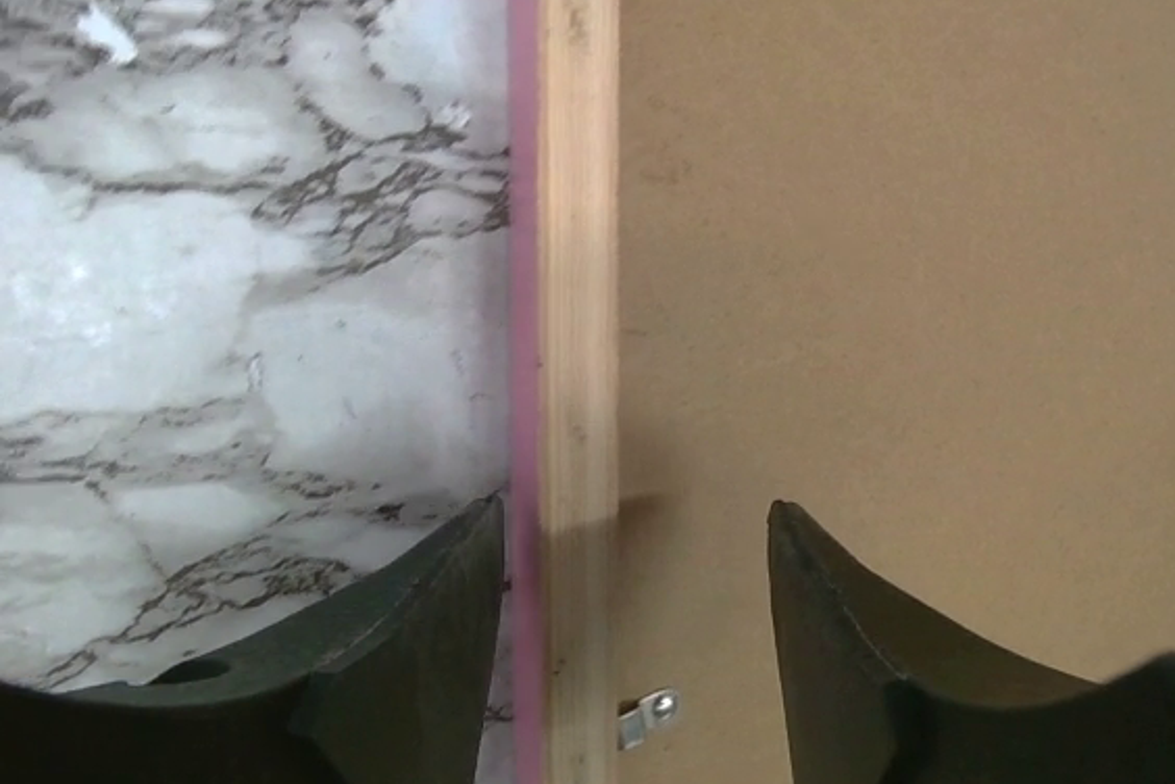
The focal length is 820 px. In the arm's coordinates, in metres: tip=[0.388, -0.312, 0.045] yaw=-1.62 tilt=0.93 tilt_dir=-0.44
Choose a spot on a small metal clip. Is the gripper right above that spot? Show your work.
Small metal clip: at (655, 709)
Going straight down, the gripper lands at: (606, 509)
Gap right in the picture: about 0.015 m
Gap up in the picture: about -0.046 m
Picture right, in the arm's axes = (cos(yaw), sin(yaw)) = (cos(-1.62), sin(-1.62)) = (-0.049, -0.999)
Picture up, in the arm's axes = (-sin(yaw), cos(yaw)) = (0.999, -0.049)
Move = gap right * picture right + gap up * picture up = 0.015 * (-0.049, -0.999) + (-0.046) * (0.999, -0.049) = (-0.047, -0.013) m
Goal = tip + move = (0.388, -0.312) + (-0.047, -0.013) = (0.341, -0.325) m
Length of the move = sqrt((-0.047)^2 + (-0.013)^2) = 0.049 m
Lined up (within 0.02 m)? 0.049 >= 0.02, so no
